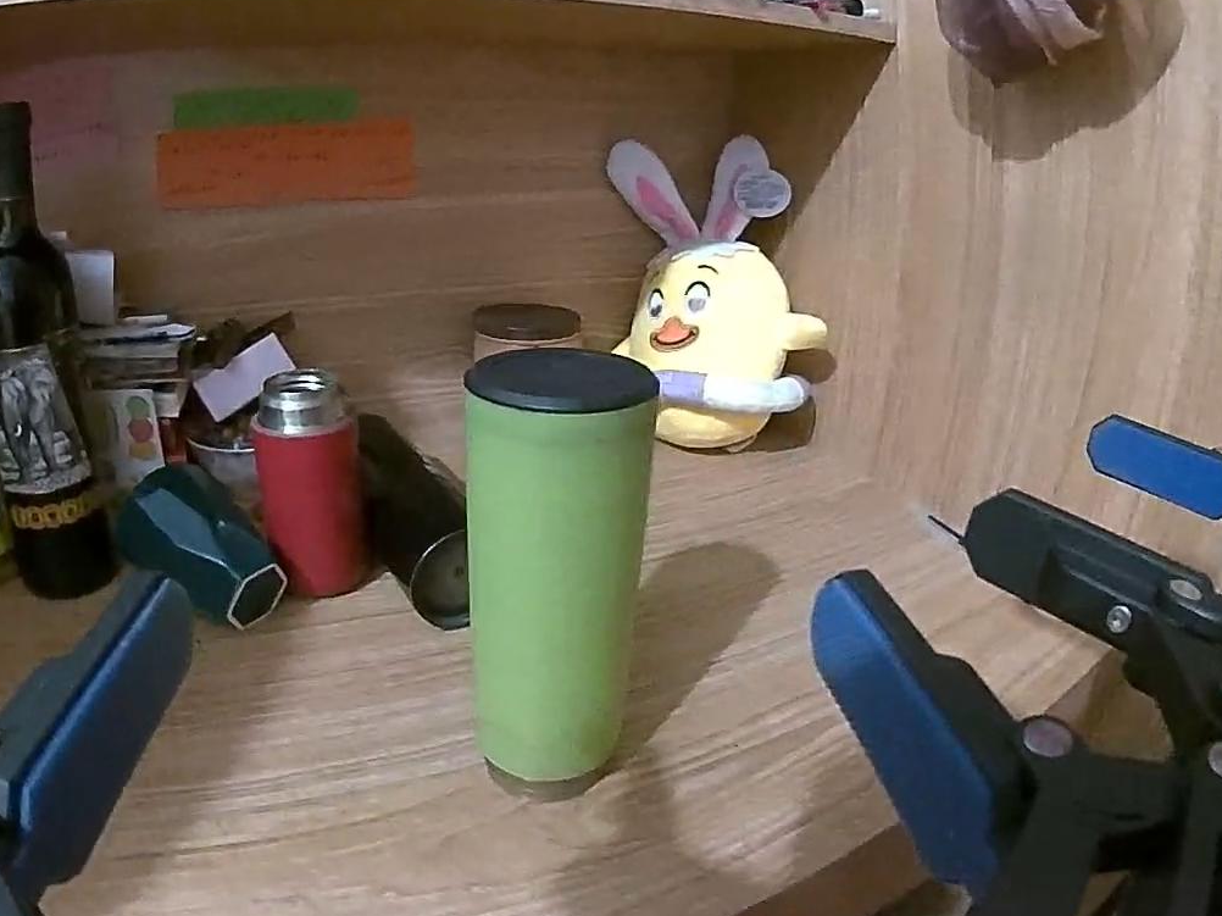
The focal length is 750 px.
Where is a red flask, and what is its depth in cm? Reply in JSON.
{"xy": [309, 493], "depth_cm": 40.3}
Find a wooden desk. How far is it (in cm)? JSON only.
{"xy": [309, 870], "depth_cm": 23.7}
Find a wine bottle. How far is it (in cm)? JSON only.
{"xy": [28, 371], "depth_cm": 35.6}
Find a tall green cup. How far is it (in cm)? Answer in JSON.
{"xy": [556, 572], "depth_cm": 24.2}
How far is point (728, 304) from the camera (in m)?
0.59
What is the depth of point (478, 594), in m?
0.26
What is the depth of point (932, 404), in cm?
50.7
